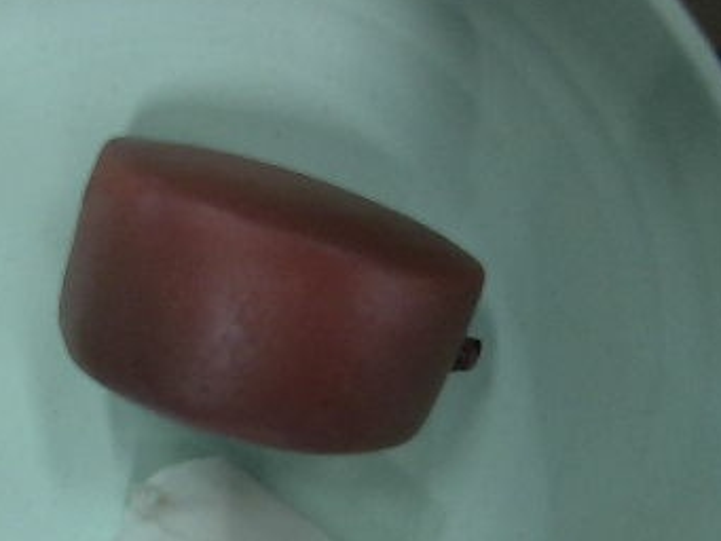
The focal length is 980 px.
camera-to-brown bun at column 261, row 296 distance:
5.1 inches
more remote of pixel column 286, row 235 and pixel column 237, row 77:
Pixel column 237, row 77
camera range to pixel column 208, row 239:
5.0 inches
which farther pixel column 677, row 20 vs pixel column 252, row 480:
Pixel column 252, row 480
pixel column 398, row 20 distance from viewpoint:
6.2 inches
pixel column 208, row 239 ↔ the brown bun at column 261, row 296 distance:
0.4 inches
